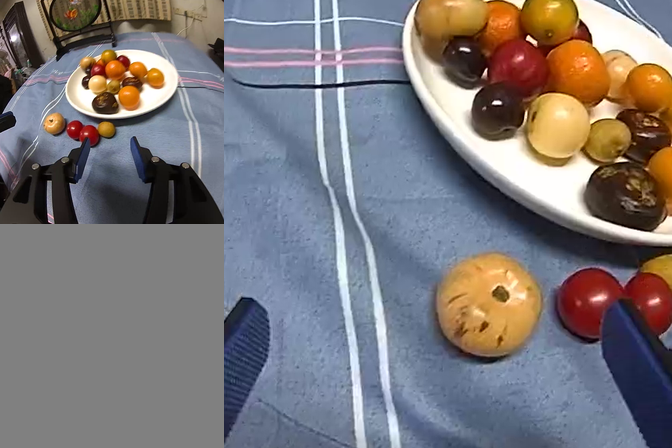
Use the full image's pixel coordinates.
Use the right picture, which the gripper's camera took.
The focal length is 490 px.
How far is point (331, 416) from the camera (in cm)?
16.5
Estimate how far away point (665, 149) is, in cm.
26.8
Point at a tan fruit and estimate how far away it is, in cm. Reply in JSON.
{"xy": [488, 315], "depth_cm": 18.0}
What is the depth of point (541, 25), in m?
0.295
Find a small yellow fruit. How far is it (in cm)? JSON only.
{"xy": [666, 270], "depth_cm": 22.9}
